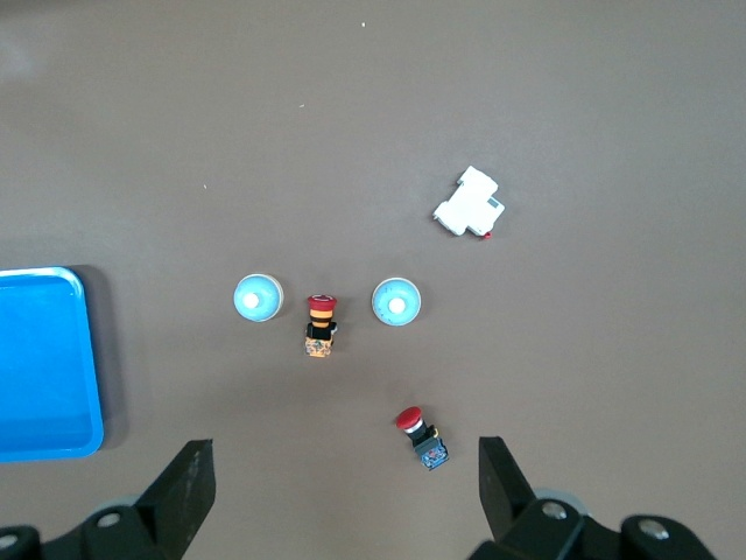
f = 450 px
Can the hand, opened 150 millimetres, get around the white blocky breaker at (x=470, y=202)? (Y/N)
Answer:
Y.
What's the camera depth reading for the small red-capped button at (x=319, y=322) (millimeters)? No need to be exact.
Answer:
586
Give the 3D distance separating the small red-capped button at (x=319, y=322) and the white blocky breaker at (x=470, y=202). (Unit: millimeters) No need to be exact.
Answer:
243
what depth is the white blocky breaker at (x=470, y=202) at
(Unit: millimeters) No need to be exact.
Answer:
554
